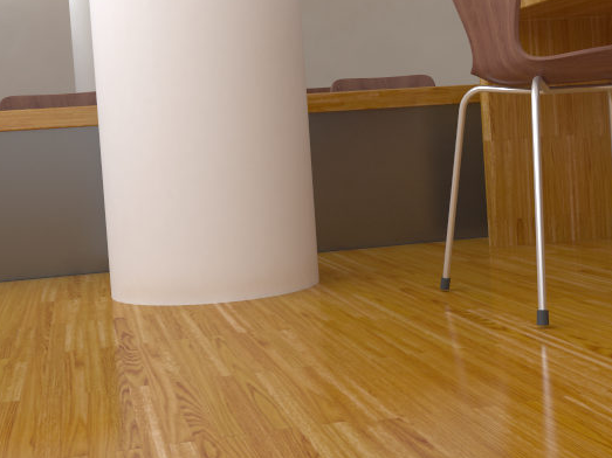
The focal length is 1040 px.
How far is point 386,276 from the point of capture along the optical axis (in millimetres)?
2159

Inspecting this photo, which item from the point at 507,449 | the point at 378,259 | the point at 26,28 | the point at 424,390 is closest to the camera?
the point at 507,449

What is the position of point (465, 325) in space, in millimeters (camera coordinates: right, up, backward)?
(241, -145, -1574)

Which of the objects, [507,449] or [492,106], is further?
[492,106]

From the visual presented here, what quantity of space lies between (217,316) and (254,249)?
20 cm

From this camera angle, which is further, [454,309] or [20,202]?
[20,202]

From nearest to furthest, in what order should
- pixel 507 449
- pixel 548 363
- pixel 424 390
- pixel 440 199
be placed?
pixel 507 449 → pixel 424 390 → pixel 548 363 → pixel 440 199

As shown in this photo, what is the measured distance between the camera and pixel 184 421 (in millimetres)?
1144

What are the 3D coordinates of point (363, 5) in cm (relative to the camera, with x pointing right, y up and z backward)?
(77, 301, -1382)

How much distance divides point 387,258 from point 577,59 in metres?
1.00

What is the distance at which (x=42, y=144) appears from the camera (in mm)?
2519

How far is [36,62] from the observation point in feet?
42.5

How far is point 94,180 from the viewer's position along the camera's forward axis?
255 centimetres

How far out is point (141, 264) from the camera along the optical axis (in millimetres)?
1988

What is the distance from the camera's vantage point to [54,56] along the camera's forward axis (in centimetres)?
1300

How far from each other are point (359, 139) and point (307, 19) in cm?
1127

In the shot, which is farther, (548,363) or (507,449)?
(548,363)

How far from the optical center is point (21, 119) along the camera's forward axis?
2497 mm

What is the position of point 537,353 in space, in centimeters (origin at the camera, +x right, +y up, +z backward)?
(30, -16, -135)

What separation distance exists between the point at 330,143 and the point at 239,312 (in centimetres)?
94

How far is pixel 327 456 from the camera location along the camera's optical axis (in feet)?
3.23

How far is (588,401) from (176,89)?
1.07 meters

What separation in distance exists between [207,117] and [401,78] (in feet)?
6.13
